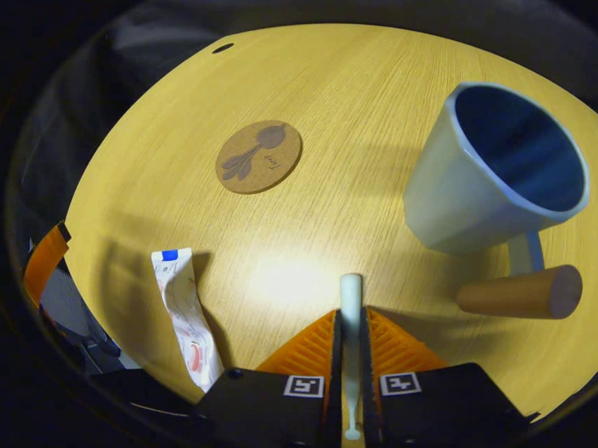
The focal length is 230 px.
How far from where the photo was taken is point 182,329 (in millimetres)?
143

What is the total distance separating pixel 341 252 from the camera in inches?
5.94

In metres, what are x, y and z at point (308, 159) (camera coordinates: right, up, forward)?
(0.007, 0.060, 0.181)

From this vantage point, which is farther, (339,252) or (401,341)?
(339,252)

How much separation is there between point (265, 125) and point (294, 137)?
4.1 cm

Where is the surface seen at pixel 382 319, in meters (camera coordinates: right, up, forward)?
(0.045, -0.063, 0.114)

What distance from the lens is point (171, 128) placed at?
0.852ft

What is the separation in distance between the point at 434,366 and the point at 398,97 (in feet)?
0.82

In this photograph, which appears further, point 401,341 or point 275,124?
point 275,124

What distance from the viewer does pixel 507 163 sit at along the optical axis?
0.09m

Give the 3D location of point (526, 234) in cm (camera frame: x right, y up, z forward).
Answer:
(8.3, -0.5, 5.2)

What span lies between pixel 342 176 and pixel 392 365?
0.14m

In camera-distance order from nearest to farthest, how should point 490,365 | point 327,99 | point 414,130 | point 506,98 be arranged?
1. point 506,98
2. point 490,365
3. point 414,130
4. point 327,99

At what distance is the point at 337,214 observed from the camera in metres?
0.16

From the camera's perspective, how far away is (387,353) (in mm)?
81

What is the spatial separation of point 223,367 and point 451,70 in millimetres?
434

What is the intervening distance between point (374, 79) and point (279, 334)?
0.29 meters

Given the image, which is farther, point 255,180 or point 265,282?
point 255,180

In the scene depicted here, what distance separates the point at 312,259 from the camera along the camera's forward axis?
0.15 metres

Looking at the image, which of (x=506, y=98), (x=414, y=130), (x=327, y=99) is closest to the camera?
(x=506, y=98)

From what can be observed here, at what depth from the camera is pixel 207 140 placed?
0.733ft

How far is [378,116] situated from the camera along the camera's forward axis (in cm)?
17.8

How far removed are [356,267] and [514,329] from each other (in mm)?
140
